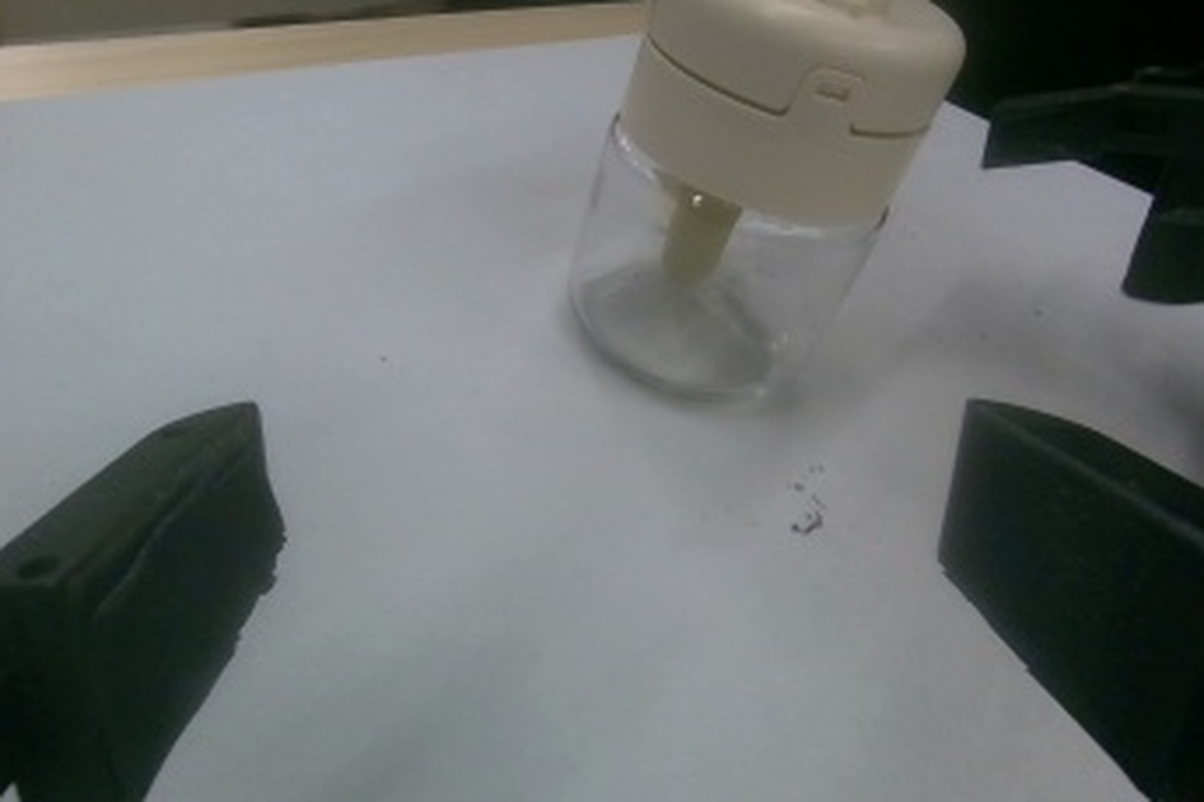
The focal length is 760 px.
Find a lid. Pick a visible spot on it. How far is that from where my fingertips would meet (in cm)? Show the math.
Where the fingertips would meet: pixel (597, 436), depth: about 11.4 cm
Lid: pixel (796, 64), depth: about 17.0 cm
Forward = object depth - fingertip depth = 17.0 - 11.4 = 5.6 cm
Right of the fingertips: about 5.0 cm
Down from the fingertips: about -8.0 cm
Straight-line distance = sqrt(forward^2 + right^2 + down^2) = sqrt(5.6^2 + 5.0^2 + (-8.0)^2) = 11.0 cm
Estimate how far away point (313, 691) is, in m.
0.155
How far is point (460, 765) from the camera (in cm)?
15.1
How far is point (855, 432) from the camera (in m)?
0.249
